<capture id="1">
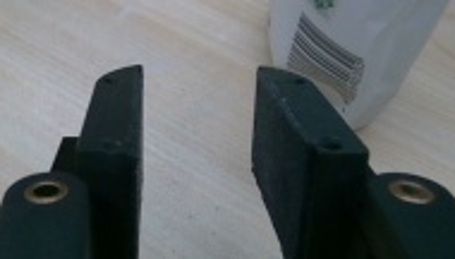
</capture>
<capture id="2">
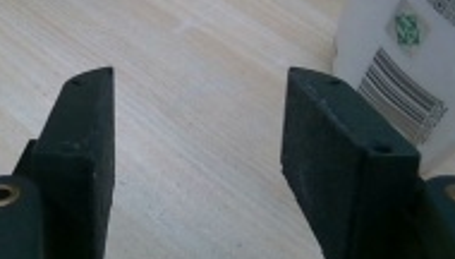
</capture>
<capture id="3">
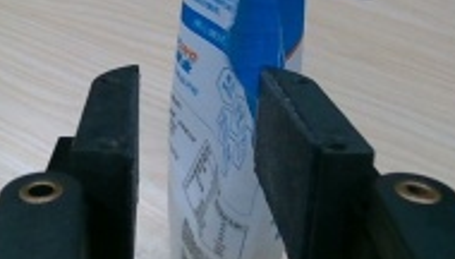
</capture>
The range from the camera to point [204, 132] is 19cm.
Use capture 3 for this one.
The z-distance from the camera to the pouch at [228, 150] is 17cm.
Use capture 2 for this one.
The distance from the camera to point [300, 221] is 17cm.
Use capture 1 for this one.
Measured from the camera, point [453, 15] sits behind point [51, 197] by 17cm.
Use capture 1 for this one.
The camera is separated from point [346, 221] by 8cm.
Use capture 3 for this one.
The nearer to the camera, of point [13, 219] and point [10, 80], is point [13, 219].
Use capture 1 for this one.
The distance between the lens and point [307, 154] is 8cm.
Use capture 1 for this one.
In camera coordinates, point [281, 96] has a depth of 9cm.
